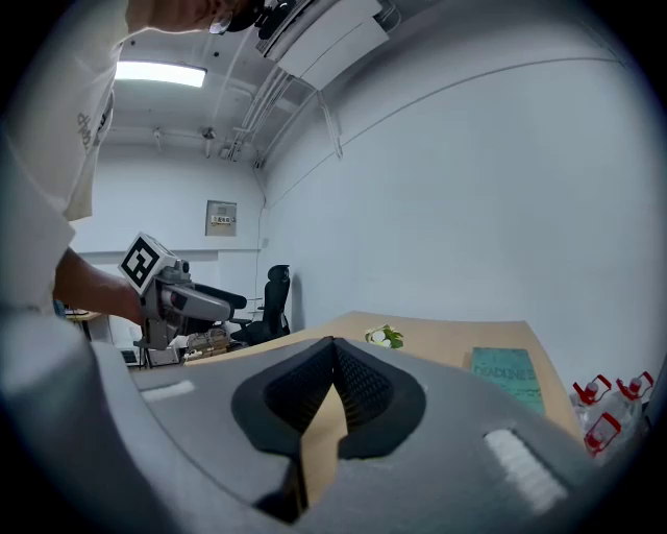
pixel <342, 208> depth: 118.6 centimeters
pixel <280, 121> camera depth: 169.7 centimeters
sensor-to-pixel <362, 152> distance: 102.6 centimeters
